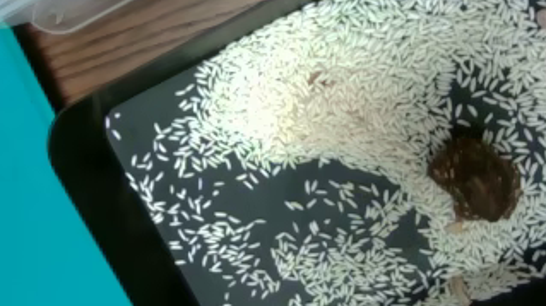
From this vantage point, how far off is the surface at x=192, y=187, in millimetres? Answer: about 292 mm
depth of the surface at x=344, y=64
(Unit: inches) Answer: about 10.3 in
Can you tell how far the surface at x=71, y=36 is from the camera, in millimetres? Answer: about 283 mm
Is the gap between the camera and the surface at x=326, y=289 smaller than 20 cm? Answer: no
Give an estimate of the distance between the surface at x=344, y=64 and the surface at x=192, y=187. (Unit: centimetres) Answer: about 10.1 cm
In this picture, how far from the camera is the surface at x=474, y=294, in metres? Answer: about 0.286 m
